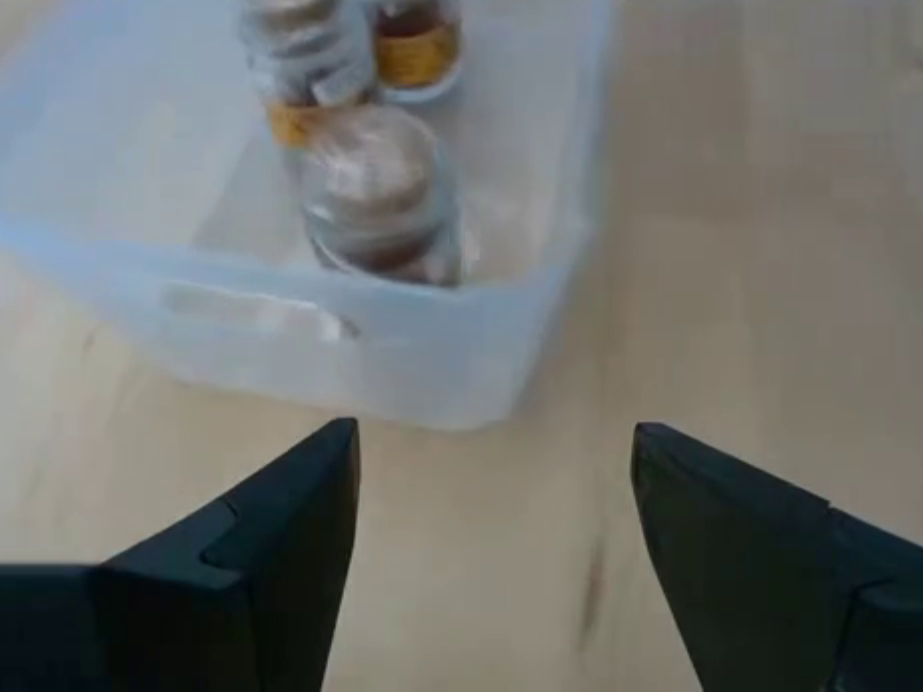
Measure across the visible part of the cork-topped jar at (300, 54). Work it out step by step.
True span: about 3.8 cm
Opposite edges: (251, 66), (367, 39)
Apparent span = sqrt((367 - 251)^2 + (66 - 39)^2) = 119 px
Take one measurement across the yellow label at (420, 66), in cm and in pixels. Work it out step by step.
True span: about 1.7 cm
Opposite edges: (415, 36), (424, 85)
Apparent span = sqrt((424 - 415)^2 + (85 - 36)^2) = 50 px
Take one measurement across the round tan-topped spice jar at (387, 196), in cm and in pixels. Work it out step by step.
True span: about 3.7 cm
Opposite edges: (302, 196), (454, 196)
Apparent span = 454 - 302 = 152 px
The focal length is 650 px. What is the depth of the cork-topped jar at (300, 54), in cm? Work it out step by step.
Depth = focal length * true span / apparent span = 650 * 3.8 / 119 = 20.8 cm
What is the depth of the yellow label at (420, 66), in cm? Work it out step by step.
Depth = focal length * true span / apparent span = 650 * 1.7 / 50 = 22.1 cm
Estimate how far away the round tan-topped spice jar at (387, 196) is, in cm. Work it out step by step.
Depth = focal length * true span / apparent span = 650 * 3.7 / 152 = 15.8 cm
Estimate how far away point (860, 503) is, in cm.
16.6
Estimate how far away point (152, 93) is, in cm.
26.9
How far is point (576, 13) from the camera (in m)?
0.272
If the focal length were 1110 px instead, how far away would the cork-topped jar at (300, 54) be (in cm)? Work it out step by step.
Depth = focal length * true span / apparent span = 1110 * 3.8 / 119 = 35.4 cm
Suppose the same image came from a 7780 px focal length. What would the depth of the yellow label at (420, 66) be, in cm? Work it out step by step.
Depth = focal length * true span / apparent span = 7780 * 1.7 / 50 = 264.5 cm
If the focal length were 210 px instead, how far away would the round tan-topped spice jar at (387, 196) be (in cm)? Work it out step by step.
Depth = focal length * true span / apparent span = 210 * 3.7 / 152 = 5.1 cm
